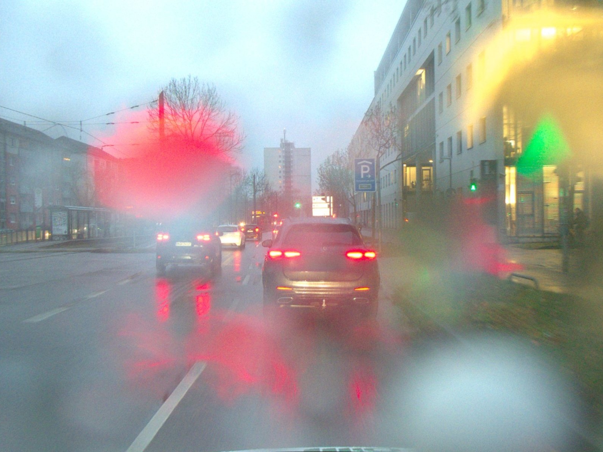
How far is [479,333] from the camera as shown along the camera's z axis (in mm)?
7435

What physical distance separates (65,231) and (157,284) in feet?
107

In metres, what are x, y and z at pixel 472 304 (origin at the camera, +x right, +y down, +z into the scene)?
(2.64, 1.15, 9.30)

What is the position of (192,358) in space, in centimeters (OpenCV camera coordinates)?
(-125, 145, 704)

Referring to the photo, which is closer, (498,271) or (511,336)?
(511,336)

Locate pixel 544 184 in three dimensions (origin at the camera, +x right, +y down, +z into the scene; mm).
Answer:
(12463, -2018, 30791)

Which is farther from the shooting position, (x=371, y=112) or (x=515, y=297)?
(x=371, y=112)

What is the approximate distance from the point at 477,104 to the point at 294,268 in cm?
2910

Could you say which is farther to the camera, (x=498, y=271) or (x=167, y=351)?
(x=498, y=271)

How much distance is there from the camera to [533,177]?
1239 inches

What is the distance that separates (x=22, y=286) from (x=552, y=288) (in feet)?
39.1

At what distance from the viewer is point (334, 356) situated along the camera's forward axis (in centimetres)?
869

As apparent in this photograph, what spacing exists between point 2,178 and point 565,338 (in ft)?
121

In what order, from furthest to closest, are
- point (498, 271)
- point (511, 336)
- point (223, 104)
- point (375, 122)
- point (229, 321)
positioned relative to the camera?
point (223, 104), point (375, 122), point (498, 271), point (229, 321), point (511, 336)

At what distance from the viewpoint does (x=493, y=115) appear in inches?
1253

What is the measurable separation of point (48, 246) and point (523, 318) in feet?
124

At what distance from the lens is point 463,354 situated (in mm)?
7224

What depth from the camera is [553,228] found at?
30.9 meters

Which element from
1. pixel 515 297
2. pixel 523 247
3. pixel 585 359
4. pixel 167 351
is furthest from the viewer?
pixel 523 247

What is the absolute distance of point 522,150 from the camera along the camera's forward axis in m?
31.9

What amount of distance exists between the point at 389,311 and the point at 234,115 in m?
39.2

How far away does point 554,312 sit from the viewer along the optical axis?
839 centimetres

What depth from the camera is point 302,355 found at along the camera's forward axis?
8649 mm
